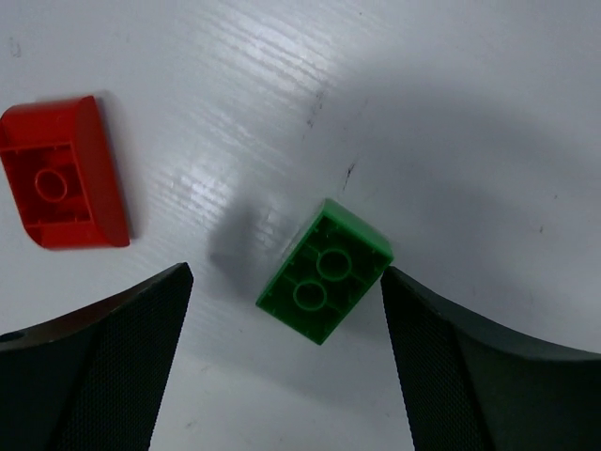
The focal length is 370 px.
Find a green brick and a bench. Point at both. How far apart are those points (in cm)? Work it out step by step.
Green brick: at (324, 283), depth ≈ 13.9 cm
Bench: at (470, 94), depth ≈ 13.1 cm
Gap across the image ≈ 8.6 cm
Depth gap = 13.9 - 13.1 = 0.8 cm
Total distance = sqrt(gap across the image^2 + depth gap^2) = sqrt(8.6^2 + 0.8^2) = 8.6 cm
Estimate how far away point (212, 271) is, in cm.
16.5
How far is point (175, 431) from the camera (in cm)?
19.8
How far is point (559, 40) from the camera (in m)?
0.123
